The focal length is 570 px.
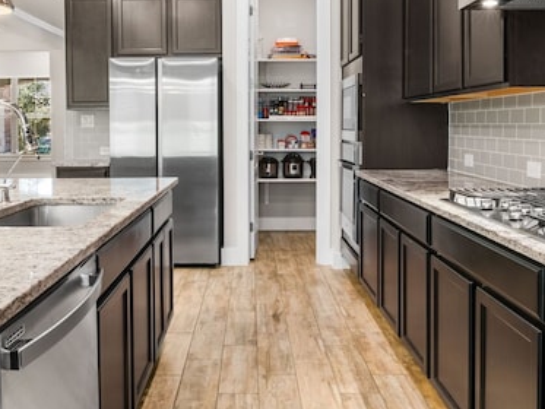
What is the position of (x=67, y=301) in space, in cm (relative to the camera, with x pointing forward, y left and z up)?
(133, 47, -22)

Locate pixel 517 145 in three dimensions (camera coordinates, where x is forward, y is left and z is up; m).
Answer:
(2.99, -1.27, 0.31)

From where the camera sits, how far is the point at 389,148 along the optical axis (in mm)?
3883

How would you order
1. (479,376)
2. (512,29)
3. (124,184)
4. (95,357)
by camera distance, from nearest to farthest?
1. (95,357)
2. (479,376)
3. (512,29)
4. (124,184)

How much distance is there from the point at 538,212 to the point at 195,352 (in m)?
1.89

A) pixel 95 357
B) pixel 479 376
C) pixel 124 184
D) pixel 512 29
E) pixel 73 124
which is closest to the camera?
pixel 95 357

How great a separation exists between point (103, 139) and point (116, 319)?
393 centimetres

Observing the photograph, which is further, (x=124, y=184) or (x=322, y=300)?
(x=322, y=300)

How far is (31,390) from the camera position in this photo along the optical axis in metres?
1.12

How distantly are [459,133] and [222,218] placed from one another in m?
2.10

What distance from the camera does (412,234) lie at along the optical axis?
2.62m

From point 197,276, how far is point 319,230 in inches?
43.9

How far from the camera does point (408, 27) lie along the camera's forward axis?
370 centimetres

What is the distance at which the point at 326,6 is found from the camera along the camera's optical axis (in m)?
4.67

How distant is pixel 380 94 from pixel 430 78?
1.52 ft

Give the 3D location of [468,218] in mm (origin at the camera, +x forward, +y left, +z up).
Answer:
(1945, -653, -42)

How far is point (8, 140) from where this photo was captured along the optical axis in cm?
1077

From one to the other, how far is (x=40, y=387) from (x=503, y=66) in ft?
7.02

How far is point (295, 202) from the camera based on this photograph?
21.1ft

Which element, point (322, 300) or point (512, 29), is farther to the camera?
point (322, 300)

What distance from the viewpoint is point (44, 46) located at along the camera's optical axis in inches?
399

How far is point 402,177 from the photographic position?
11.2 ft
